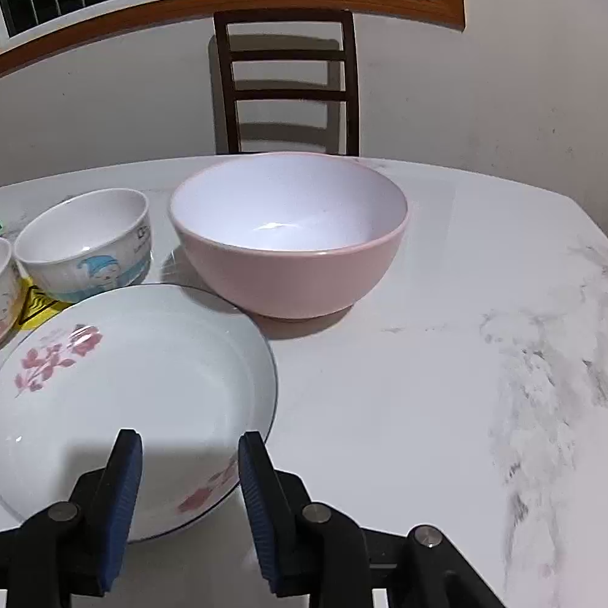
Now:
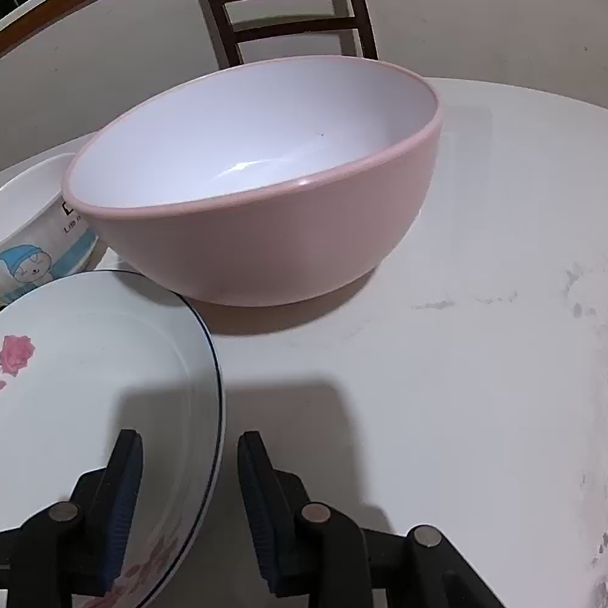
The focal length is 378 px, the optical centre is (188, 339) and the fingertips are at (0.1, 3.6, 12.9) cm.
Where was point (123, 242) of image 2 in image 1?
[208, 263]
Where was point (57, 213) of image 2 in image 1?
[133, 235]
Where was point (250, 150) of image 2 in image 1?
[271, 215]
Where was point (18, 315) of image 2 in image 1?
[91, 308]
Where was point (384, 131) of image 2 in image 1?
[370, 218]
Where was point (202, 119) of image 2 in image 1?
[242, 188]
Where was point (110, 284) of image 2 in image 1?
[177, 295]
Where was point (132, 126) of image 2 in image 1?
[200, 184]
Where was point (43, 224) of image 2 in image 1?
[124, 242]
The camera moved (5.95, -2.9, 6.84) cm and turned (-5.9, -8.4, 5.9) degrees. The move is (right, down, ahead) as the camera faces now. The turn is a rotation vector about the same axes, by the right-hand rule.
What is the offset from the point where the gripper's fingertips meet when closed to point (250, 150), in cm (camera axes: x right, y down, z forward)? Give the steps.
In image 1: (271, 215)
Lens distortion: noticeable, but triangulation still works here
Without the rotation = (271, 215) rotated by (5.9, 8.4, -5.9) degrees = (320, 152)
Parallax in x = 320 - 250 = 70 px
Pixels from centre = 320 - 188 = 132 px
Depth = (focal length * move right - pixels from centre * move ahead) / parallax = (378 * 5.95 - 132 * 6.84) / 70 = (2249.1 - 902.88) / 70 = 1346.22 / 70 = 19.2 cm
Right of the camera: about 3.5 cm
Down from the camera: about -10.7 cm
Offset = (right, down, depth) - fingertips = (3.5, -10.7, 19.2) - (0.1, 3.6, 12.9) = (3.4, -14.3, 6.3) cm
Between the fingers? no
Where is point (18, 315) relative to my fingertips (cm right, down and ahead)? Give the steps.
In image 1: (91, 308)
Lens distortion: too large to triangulate
Depth: about 18.9 cm
Right of the camera: about -9.1 cm
Down from the camera: about -1.3 cm
Offset = (right, down, depth) - fingertips = (-9.1, -1.3, 18.9) - (0.1, 3.6, 12.9) = (-9.2, -4.9, 6.0) cm
Between the fingers? no
